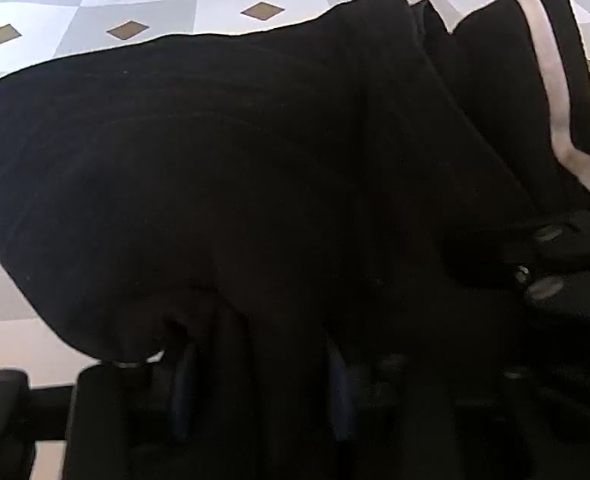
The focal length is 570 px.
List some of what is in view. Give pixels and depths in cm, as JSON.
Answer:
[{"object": "black garment", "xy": [220, 168], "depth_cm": 13.7}]

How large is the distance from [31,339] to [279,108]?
22.5 cm

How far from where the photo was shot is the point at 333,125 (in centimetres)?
16.0

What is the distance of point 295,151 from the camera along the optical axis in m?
0.15

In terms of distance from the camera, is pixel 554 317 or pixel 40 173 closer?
pixel 554 317

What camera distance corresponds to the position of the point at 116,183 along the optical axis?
0.436 ft

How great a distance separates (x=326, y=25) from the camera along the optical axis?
0.18 m

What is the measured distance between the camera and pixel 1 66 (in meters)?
0.58

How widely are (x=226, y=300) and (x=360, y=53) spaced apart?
0.294 ft

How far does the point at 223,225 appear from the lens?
0.13 meters

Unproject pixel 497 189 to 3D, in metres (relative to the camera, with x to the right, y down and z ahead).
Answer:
(0.056, -0.013, 0.149)

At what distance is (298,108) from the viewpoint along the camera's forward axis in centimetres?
15.6

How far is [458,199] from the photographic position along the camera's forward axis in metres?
0.15

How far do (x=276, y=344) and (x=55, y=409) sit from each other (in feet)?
0.18

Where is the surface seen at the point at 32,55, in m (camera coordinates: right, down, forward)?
(-0.315, -0.220, 0.603)

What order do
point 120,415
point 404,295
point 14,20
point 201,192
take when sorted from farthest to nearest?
point 14,20 → point 404,295 → point 201,192 → point 120,415

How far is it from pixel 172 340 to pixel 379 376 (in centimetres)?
5.5

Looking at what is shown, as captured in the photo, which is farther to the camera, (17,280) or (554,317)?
(17,280)
